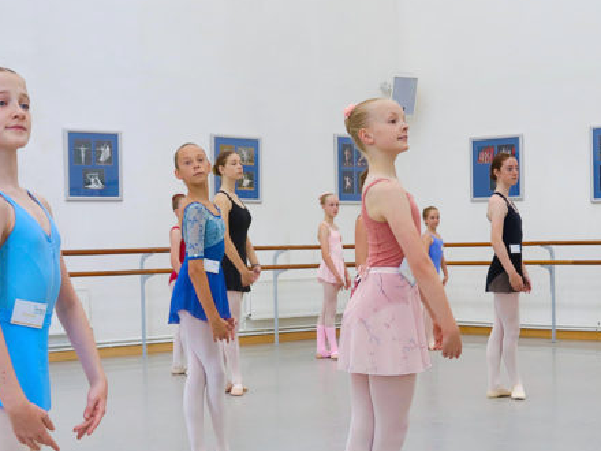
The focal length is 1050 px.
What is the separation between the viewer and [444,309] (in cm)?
283

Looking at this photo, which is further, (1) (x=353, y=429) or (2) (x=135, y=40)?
(2) (x=135, y=40)

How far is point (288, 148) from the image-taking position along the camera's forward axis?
11.2m

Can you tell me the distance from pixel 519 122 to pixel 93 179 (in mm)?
4408

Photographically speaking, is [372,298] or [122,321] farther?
[122,321]

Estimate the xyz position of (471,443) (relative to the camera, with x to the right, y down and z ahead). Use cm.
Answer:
(83, 105, 497)

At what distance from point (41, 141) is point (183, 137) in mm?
1438

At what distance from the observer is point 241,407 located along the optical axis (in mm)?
6388

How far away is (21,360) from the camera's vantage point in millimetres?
2181

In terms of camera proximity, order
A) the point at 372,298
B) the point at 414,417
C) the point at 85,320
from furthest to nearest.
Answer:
1. the point at 414,417
2. the point at 372,298
3. the point at 85,320

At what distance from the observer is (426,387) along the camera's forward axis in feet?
22.9

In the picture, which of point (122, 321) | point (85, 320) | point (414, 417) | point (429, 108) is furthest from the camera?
point (429, 108)

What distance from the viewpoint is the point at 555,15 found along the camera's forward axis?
10.6m

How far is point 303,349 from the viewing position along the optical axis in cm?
1028

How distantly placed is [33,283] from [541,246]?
347 inches

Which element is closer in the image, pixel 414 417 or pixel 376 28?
pixel 414 417

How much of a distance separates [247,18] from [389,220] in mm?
8282

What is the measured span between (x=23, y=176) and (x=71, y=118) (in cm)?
69

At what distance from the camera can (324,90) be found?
1148 cm

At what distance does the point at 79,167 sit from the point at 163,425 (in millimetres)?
4445

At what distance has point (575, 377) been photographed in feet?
24.2

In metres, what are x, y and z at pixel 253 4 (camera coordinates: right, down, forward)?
(-0.48, -2.26, 10.99)

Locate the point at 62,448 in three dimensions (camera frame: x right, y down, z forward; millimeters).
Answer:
(-1144, 1074, 5009)
